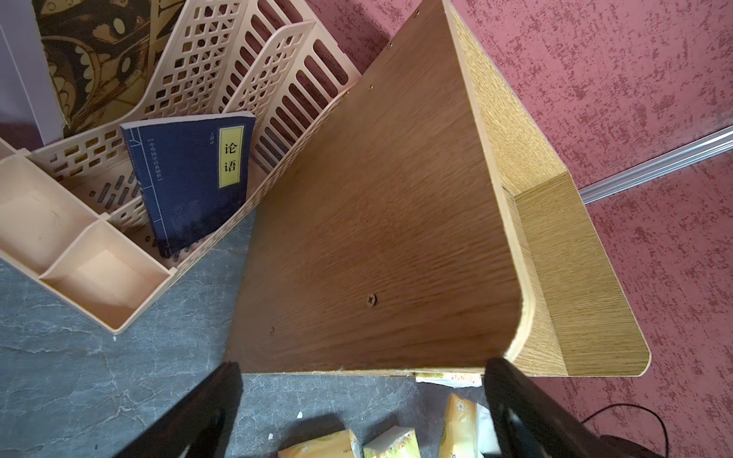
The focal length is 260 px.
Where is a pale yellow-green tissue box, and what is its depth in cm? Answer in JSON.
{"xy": [395, 444], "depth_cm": 44.1}
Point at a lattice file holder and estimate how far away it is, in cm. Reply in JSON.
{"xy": [67, 202], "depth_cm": 26.4}
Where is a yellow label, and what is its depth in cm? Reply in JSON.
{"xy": [230, 134], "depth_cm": 31.9}
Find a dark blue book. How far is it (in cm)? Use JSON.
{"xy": [189, 153], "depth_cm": 29.6}
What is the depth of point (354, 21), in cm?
41.0
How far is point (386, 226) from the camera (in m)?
0.17
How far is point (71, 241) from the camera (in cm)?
28.5
